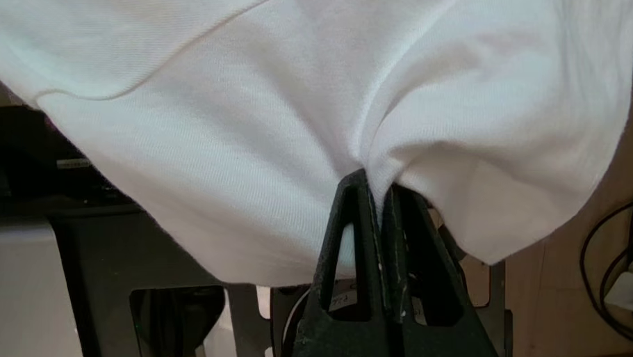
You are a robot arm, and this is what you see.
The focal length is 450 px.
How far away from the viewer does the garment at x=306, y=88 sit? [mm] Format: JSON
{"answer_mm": 152}
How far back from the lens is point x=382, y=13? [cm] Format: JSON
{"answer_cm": 14.6}
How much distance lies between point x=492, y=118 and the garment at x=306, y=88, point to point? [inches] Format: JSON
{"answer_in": 2.4}
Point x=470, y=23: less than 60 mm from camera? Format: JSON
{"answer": false}
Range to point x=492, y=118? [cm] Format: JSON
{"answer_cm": 12.3}
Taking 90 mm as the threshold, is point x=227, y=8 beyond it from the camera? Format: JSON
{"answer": true}
